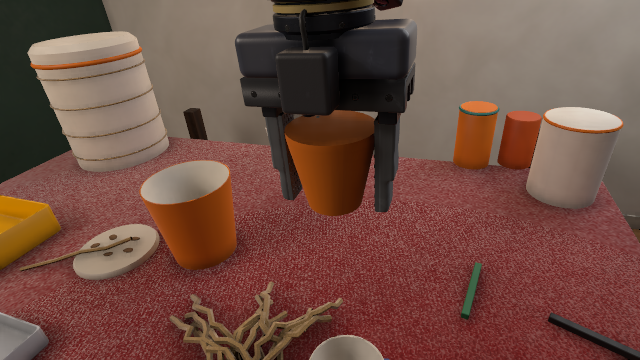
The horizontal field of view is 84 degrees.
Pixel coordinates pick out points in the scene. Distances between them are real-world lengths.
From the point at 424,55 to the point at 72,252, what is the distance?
1740 millimetres

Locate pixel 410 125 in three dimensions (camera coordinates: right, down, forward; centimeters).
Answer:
(52.9, -31.9, 209.1)

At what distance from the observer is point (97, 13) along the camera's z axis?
2.36 m

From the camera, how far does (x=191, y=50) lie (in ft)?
7.67

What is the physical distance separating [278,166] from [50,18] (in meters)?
2.55

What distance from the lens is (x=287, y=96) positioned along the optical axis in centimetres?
21.1

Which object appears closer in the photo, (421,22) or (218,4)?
(421,22)

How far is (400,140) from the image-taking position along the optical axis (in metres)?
2.16

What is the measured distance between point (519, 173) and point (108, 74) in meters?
1.37

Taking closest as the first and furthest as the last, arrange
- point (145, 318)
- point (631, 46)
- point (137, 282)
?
point (145, 318) → point (137, 282) → point (631, 46)

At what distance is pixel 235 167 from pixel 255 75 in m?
1.07

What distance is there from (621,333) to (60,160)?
1808 mm

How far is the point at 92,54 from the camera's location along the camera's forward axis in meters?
1.15

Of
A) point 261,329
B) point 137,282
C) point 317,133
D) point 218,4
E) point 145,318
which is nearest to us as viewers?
point 317,133

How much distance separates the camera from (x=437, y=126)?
2040 mm

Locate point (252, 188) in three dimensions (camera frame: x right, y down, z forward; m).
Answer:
(-0.215, 0.027, 1.141)

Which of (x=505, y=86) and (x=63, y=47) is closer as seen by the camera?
(x=63, y=47)

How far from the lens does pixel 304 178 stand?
0.26m

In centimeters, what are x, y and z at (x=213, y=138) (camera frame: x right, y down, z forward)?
(-78.9, -30.7, 264.7)

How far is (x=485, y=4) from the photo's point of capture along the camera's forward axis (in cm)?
167.7

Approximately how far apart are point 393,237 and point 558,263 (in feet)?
1.16

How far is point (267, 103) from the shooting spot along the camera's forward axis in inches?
9.59
